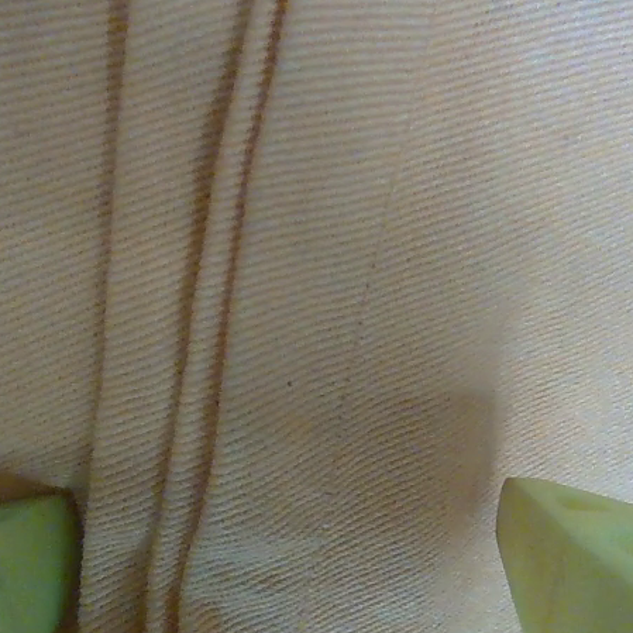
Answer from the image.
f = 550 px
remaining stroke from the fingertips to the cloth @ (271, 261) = 0.014 metres
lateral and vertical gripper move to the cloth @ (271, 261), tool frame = 0.001 metres left, 0.040 metres up
